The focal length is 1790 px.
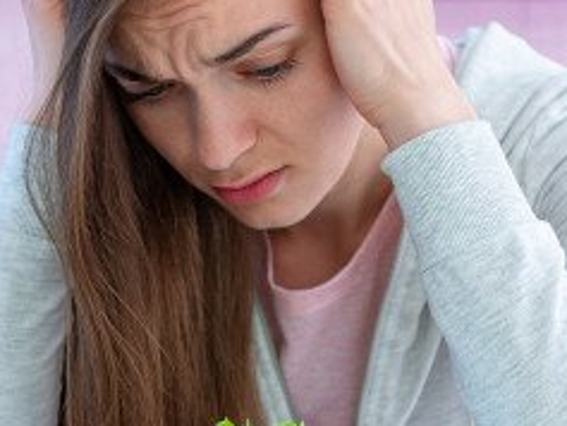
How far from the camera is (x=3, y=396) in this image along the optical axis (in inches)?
51.8

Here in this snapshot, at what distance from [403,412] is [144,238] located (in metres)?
0.25

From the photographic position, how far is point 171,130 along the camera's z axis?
130 centimetres

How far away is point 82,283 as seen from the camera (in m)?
1.32

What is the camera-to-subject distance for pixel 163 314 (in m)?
1.38

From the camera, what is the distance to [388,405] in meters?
1.44

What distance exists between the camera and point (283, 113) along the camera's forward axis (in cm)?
128

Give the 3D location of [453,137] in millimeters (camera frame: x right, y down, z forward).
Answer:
(113, -50, 1192)

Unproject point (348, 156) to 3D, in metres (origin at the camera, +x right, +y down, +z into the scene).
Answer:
(0.05, -0.04, 1.38)

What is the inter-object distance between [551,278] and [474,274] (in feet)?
0.16

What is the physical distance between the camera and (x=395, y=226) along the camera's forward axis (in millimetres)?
1529

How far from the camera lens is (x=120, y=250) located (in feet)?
4.48

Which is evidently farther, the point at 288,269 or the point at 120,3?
the point at 288,269

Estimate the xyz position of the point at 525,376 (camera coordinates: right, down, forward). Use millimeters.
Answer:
(150, 102, 1111)

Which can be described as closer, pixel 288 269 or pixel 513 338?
pixel 513 338

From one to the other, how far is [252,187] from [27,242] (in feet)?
0.58

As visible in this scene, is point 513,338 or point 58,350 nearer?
point 513,338

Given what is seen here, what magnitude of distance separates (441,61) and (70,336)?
0.35m

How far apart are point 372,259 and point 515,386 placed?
412 mm

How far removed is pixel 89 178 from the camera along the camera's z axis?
1.34 m

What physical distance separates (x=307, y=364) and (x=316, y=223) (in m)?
0.13
